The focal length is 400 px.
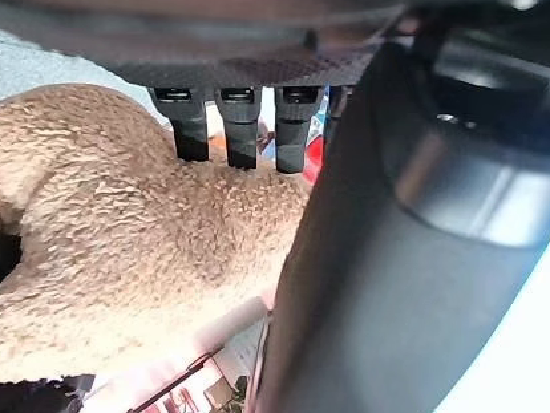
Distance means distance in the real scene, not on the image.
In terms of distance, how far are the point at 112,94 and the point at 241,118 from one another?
0.158ft

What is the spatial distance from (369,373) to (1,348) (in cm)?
10.6

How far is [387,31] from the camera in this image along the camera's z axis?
56 mm

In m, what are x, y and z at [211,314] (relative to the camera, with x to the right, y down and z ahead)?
(-0.022, 0.038, 0.143)

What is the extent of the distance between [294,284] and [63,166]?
0.089m

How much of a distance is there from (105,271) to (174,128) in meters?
0.050

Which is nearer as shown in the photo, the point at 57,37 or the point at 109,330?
the point at 57,37

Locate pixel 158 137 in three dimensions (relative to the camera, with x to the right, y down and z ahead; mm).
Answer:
(-41, -25, 140)

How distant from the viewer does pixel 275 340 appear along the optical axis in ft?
0.264

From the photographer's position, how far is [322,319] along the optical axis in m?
0.067

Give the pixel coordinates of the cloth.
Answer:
(104, 231)

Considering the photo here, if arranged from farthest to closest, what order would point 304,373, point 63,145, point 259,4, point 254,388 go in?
1. point 63,145
2. point 254,388
3. point 304,373
4. point 259,4

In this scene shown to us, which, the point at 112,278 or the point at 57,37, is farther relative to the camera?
the point at 112,278

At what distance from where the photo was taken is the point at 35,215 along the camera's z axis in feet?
0.400

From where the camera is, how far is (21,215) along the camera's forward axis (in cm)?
12.4

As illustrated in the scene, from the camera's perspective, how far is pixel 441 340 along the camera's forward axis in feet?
0.209

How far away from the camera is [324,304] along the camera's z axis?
0.066 metres

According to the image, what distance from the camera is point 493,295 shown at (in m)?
0.059
